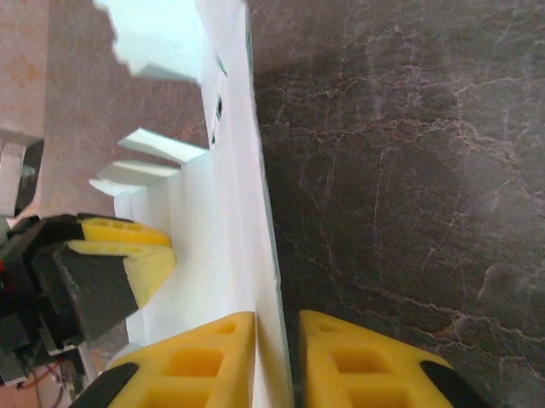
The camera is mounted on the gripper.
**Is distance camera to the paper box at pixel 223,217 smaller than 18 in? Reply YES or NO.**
YES

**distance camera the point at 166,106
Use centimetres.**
I'd say 25.5 cm.

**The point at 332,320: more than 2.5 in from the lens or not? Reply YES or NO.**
YES

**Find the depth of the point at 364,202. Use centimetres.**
Close to 13.2 cm.

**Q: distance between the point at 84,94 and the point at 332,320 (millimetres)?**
460 mm

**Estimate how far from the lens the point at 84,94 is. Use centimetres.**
Depth: 42.3 cm.

